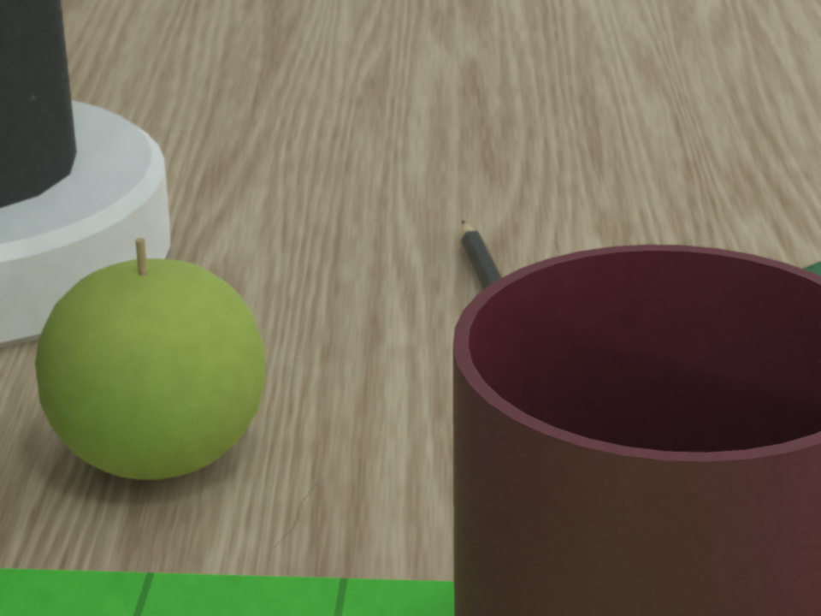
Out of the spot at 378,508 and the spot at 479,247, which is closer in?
spot at 378,508

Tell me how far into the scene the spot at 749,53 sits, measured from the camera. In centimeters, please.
81.2

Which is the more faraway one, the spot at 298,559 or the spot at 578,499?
spot at 298,559

